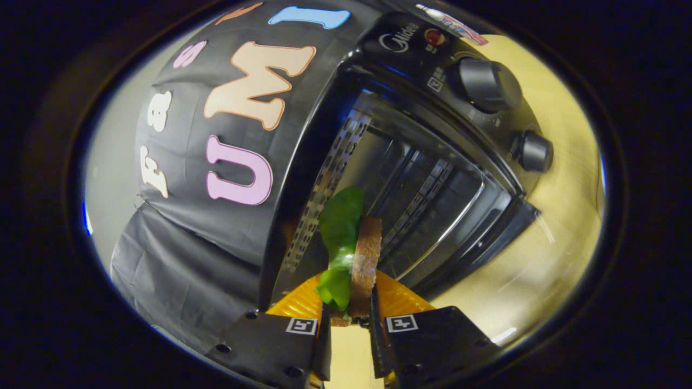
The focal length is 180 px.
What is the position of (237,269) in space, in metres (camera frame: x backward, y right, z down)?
(-0.775, -0.632, 0.434)

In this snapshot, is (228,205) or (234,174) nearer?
(234,174)

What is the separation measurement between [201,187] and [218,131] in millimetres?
314

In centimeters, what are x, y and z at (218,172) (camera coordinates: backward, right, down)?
(-54.8, -51.9, -13.4)

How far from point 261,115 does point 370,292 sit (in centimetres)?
58.7

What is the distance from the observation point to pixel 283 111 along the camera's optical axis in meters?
0.450

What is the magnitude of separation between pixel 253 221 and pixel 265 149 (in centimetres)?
38.0

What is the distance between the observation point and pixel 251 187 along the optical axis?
61.4 cm

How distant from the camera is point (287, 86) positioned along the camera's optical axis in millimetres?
400

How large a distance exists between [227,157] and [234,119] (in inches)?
6.51

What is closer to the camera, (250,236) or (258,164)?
(258,164)

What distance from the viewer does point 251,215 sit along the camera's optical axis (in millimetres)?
690

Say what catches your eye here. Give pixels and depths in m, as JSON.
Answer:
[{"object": "black cloth", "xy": [205, 237], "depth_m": 0.727}]

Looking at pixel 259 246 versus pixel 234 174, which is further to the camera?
pixel 259 246

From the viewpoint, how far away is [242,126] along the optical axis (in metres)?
0.454

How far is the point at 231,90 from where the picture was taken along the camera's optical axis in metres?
0.356

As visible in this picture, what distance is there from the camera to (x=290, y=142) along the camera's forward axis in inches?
20.68

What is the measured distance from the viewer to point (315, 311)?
77mm
